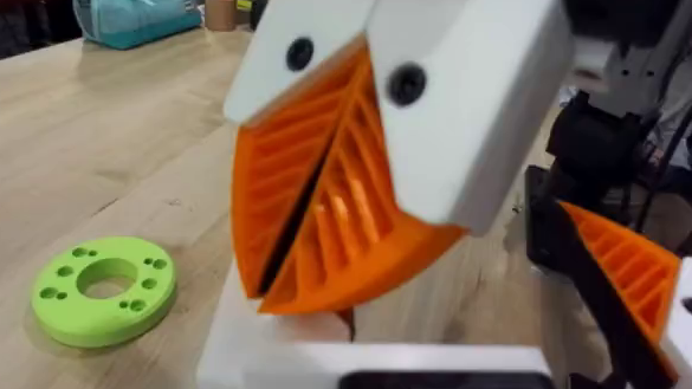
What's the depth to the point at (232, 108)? Roughly 16 cm.
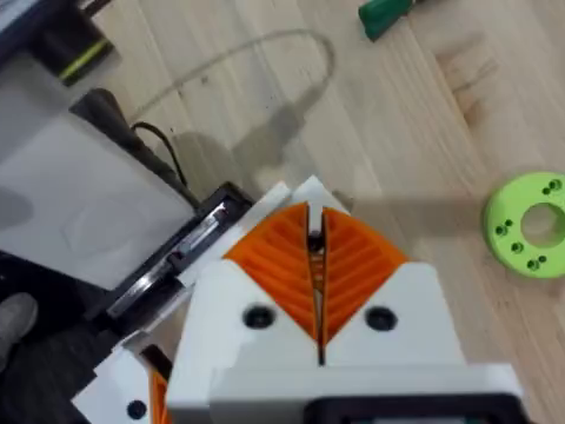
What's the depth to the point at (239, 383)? Roughly 9 cm.
